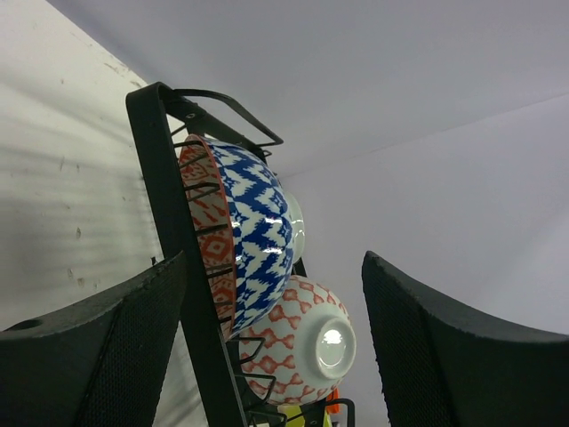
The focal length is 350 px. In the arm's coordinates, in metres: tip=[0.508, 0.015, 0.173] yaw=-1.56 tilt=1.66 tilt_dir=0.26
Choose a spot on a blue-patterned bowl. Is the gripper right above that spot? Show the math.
Blue-patterned bowl: pixel (260, 213)
Going straight down, the gripper lands at: (239, 282)
Error right in the picture: about -0.015 m, after correcting for the viewing angle (in raw pixels, the point is right of the landing spot)
Error up in the picture: about 0.026 m
Picture right, in the arm's axes = (cos(yaw), sin(yaw)) = (cos(-1.56), sin(-1.56)) = (0.011, -1.000)
Picture up, in the arm's axes = (-sin(yaw), cos(yaw)) = (1.000, 0.011)
Move = error right * picture right + error up * picture up = -0.015 * (0.011, -1.000) + 0.026 * (1.000, 0.011) = (0.026, 0.015) m
New position = tip + move = (0.508, 0.015) + (0.026, 0.015) = (0.534, 0.030) m
Length of the move = sqrt(0.026^2 + 0.015^2) = 0.030 m
Lined up (within 0.02 m)? 0.030 >= 0.02, so no
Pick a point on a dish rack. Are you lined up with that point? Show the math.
Dish rack: pixel (232, 405)
Going straight down, the gripper lands at: (239, 282)
Error right in the picture: about 0.053 m, after correcting for the viewing angle (in raw pixels, the point is left of the landing spot)
Error up in the picture: about -0.023 m
Picture right, in the arm's axes = (cos(yaw), sin(yaw)) = (cos(-1.56), sin(-1.56)) = (0.011, -1.000)
Picture up, in the arm's axes = (-sin(yaw), cos(yaw)) = (1.000, 0.011)
Move = error right * picture right + error up * picture up = 0.053 * (0.011, -1.000) + (-0.023) * (1.000, 0.011) = (-0.022, -0.053) m
New position = tip + move = (0.508, 0.015) + (-0.022, -0.053) = (0.486, -0.038) m
Length of the move = sqrt((-0.022)^2 + (-0.053)^2) = 0.057 m
Lined up (within 0.02 m)? 0.057 >= 0.02, so no
